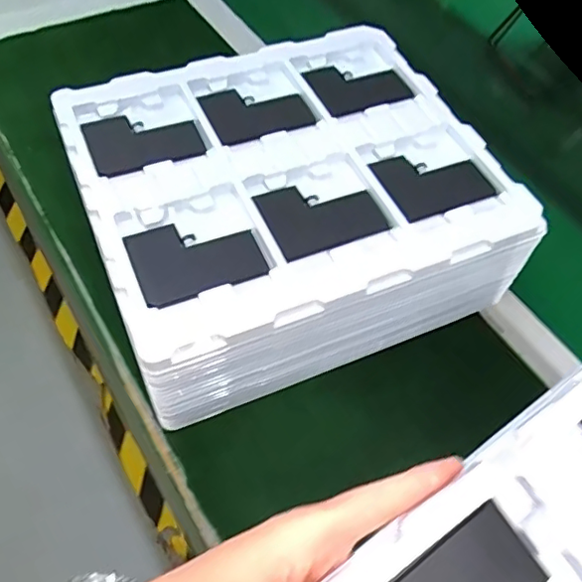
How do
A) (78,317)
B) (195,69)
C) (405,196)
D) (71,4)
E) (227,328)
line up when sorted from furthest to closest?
(78,317)
(71,4)
(195,69)
(405,196)
(227,328)

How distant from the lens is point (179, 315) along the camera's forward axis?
0.378 m

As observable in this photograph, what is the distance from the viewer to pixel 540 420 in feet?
0.913

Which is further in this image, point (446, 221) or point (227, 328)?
point (446, 221)

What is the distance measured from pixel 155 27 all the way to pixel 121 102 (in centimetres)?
33.0

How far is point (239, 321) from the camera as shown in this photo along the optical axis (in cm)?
37.0

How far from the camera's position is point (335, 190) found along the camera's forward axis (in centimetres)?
45.1

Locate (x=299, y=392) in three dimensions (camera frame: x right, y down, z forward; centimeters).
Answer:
(0.7, 8.3, 46.7)

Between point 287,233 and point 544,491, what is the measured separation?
0.239 metres

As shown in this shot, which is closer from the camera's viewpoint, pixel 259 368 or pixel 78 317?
pixel 259 368

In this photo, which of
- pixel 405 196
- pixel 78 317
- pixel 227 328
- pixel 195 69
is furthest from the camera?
pixel 78 317

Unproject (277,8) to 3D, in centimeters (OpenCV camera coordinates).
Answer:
(-3.1, -64.5, 130.3)

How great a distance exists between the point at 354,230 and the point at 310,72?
193 mm

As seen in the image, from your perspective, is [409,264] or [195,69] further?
[195,69]

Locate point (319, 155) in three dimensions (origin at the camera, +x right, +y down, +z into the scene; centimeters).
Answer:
(2.3, -11.0, 46.3)

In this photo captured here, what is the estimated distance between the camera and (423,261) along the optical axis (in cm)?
40.8

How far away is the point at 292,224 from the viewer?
1.400 ft

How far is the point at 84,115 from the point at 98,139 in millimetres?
28

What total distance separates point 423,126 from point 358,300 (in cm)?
18.6

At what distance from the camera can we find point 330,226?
0.428 m

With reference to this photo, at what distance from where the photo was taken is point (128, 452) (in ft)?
3.871

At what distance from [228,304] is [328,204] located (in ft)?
0.397

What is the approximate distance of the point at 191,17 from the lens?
789mm
